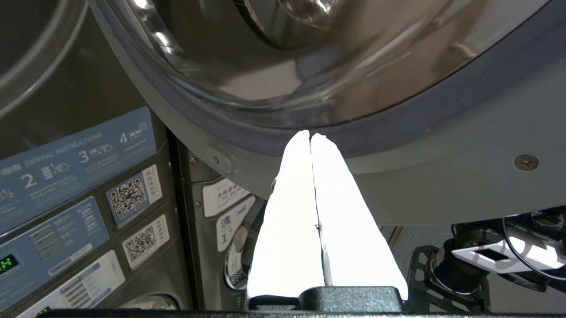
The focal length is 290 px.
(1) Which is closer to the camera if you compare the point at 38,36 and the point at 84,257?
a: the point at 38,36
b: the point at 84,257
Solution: a: the point at 38,36
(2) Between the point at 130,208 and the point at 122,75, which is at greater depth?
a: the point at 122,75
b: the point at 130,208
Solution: b: the point at 130,208
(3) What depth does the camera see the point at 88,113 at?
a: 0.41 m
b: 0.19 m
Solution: a: 0.41 m
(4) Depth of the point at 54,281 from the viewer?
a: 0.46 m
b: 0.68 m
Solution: a: 0.46 m
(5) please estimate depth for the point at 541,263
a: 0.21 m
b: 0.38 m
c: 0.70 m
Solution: b: 0.38 m
